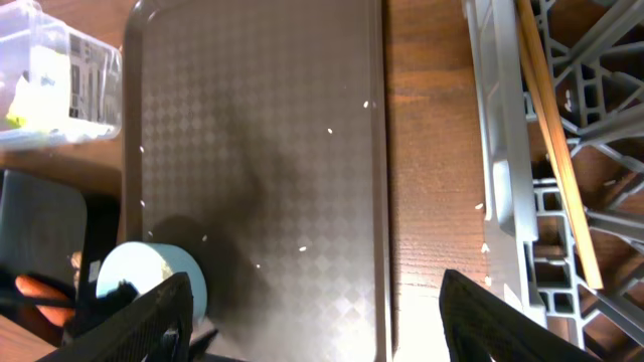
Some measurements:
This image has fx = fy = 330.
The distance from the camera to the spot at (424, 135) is 10.4 inches.
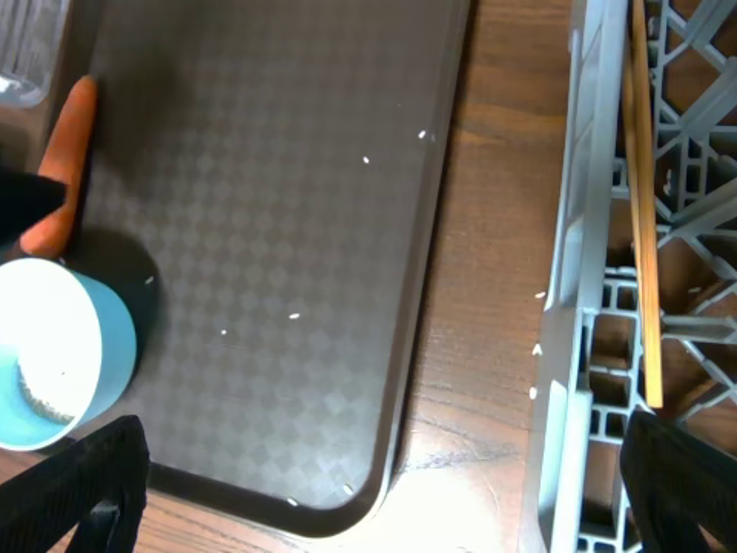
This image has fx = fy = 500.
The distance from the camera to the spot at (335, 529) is 11.8 inches.
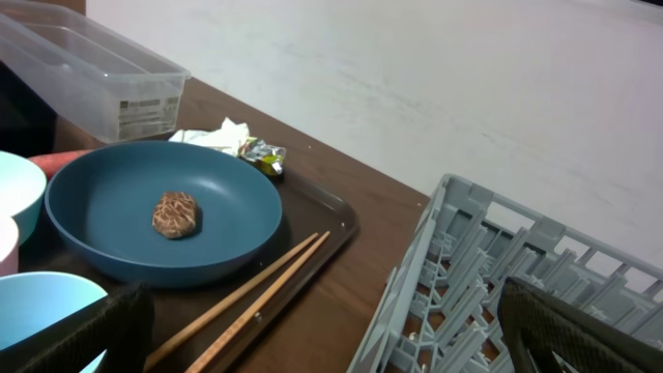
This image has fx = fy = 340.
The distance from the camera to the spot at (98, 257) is 9.4 inches.
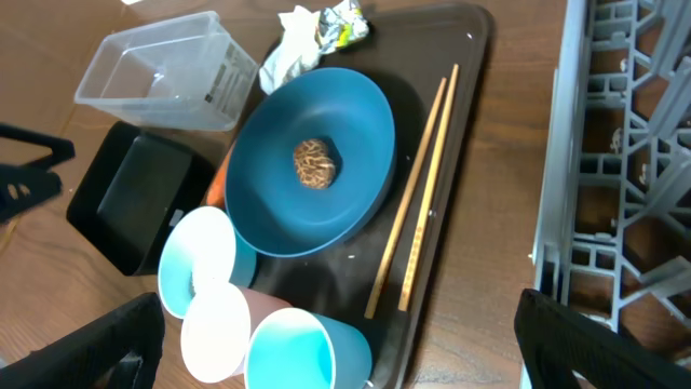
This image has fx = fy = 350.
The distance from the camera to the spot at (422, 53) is 14.8 inches.
